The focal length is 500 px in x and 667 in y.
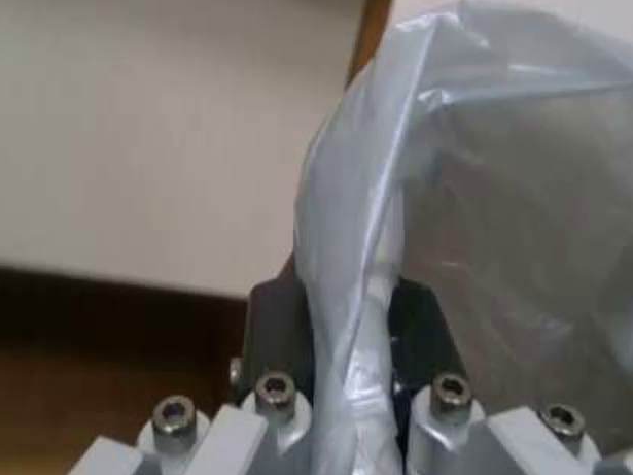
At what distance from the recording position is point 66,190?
9.42 inches

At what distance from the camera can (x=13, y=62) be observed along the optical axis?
212mm

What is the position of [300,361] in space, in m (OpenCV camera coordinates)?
(-0.004, 0.020, 0.109)

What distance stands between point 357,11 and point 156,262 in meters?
0.14

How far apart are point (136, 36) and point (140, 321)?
387 millimetres

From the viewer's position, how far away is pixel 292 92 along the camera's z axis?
0.812 feet

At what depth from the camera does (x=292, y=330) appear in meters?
0.12

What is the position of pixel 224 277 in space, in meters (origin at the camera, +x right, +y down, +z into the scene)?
(-0.052, 0.017, 0.281)

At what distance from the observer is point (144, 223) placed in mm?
256

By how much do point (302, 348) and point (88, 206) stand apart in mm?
175

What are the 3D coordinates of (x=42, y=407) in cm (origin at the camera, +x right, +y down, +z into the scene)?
(-25.1, 11.7, 44.3)

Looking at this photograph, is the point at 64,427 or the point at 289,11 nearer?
the point at 289,11

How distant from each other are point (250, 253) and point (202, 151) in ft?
0.17

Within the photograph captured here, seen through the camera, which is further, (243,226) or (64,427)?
(64,427)

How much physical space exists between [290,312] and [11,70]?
0.553 ft

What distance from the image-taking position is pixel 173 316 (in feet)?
1.92

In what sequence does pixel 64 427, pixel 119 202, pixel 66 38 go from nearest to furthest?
pixel 66 38, pixel 119 202, pixel 64 427

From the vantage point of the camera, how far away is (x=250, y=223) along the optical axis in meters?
0.27

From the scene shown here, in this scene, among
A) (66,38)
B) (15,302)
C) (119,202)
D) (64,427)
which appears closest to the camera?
(66,38)

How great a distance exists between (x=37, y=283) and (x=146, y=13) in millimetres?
423

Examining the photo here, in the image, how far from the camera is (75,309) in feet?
1.77

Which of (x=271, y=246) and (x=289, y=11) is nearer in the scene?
(x=289, y=11)

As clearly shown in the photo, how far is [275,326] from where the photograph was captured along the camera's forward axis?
4.60 inches
